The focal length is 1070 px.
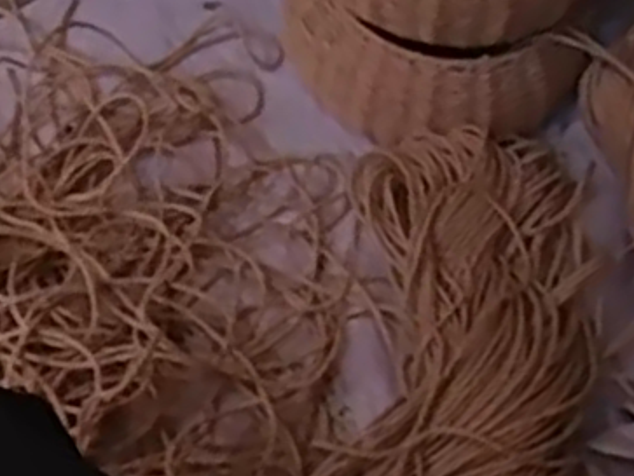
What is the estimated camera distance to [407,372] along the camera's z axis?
0.959 m

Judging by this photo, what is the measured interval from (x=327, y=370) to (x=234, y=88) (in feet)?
1.087

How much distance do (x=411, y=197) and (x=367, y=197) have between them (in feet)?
0.136

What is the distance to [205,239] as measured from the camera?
1.012 m

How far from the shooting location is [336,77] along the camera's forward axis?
1.075m

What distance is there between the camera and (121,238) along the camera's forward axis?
3.324 feet

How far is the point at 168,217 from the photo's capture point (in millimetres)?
1011

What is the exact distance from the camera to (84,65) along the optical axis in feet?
3.654

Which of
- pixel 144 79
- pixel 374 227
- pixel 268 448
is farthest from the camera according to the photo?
pixel 144 79

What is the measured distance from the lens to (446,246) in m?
0.976

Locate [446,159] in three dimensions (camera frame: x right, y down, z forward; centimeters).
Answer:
(12.3, -7.6, 103.2)

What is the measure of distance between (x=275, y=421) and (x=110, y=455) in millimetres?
141

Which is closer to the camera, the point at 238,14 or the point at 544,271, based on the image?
the point at 544,271

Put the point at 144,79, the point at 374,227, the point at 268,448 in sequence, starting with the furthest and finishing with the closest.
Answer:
1. the point at 144,79
2. the point at 374,227
3. the point at 268,448

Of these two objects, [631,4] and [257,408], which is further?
[631,4]

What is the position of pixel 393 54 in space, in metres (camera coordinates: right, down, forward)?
(0.073, -0.176, 1.027)

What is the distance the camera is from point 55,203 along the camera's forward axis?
1.007 meters

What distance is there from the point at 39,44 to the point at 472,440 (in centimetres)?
61.1

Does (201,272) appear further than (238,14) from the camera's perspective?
No

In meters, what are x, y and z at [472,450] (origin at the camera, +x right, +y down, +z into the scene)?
(0.120, 0.164, 0.844)

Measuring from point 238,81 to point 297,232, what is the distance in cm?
19.3

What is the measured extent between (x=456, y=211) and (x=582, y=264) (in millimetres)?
123

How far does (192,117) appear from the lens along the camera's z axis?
1.080 metres
